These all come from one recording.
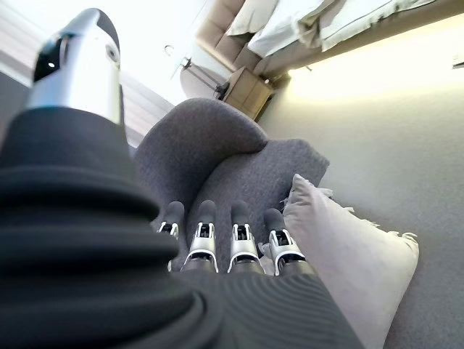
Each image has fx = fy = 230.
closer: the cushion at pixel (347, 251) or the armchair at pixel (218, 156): the cushion
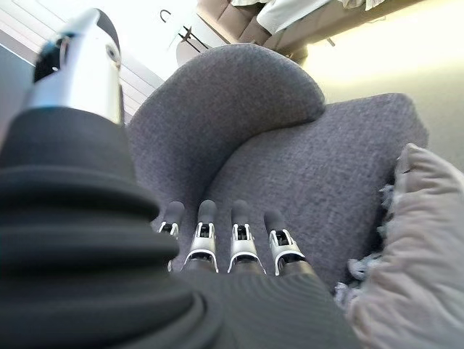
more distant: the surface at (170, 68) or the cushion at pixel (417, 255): the surface at (170, 68)
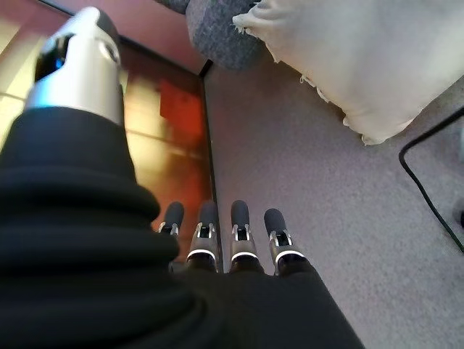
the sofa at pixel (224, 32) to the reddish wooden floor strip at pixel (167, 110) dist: 64.6 cm
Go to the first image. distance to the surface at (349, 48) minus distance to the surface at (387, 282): 59.6 cm
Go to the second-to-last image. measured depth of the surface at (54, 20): 119.0 cm
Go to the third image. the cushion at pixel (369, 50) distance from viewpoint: 40.4 cm
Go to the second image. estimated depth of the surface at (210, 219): 13.6 cm
